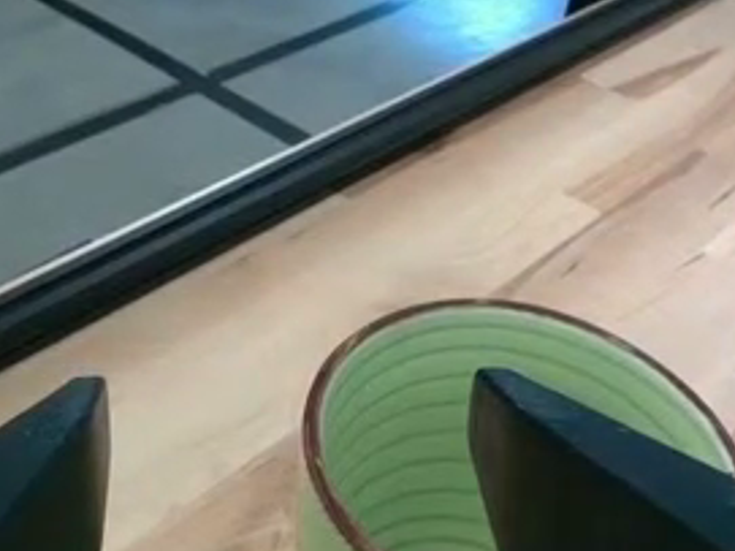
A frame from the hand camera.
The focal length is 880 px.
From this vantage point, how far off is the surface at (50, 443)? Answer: About 8.0 cm from the camera.
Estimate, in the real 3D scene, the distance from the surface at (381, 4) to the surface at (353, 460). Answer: ~267.2 cm
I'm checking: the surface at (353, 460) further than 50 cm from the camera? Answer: No.
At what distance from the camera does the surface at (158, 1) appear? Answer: The surface at (158, 1) sits about 266.7 cm away.
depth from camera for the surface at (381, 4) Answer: Around 274.3 cm.
